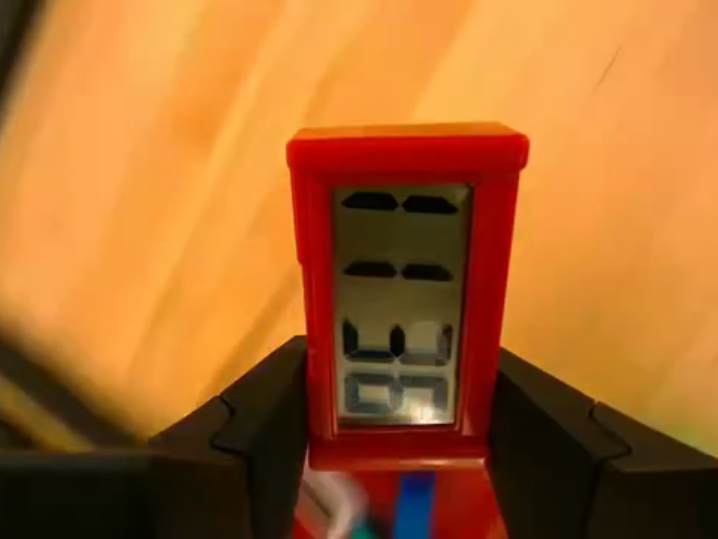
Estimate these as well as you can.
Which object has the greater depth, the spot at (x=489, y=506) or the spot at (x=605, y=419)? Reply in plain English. The spot at (x=489, y=506) is further.
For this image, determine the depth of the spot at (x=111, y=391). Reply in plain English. The depth is 325 millimetres.
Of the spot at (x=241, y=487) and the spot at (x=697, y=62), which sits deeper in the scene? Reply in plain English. That's the spot at (x=697, y=62).
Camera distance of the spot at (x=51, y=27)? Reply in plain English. It's 303 millimetres away.
